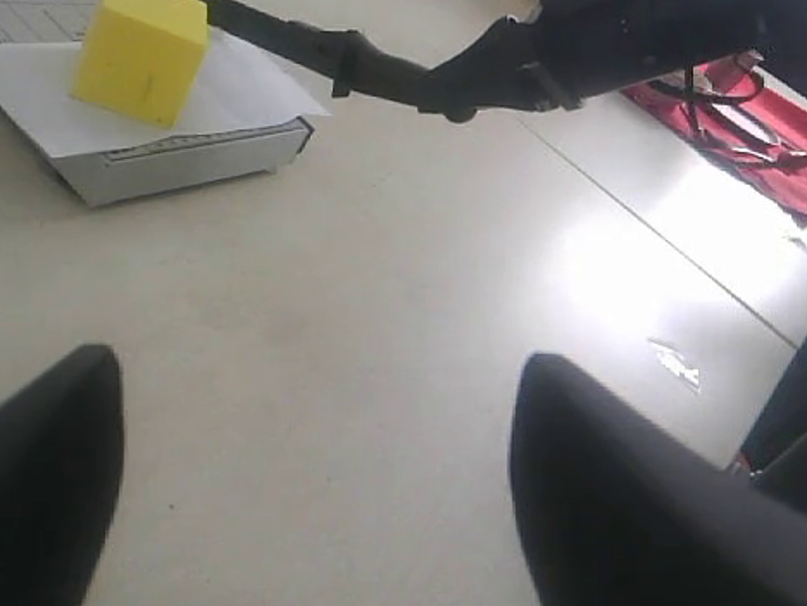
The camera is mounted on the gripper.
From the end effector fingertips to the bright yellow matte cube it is 37.0 centimeters.
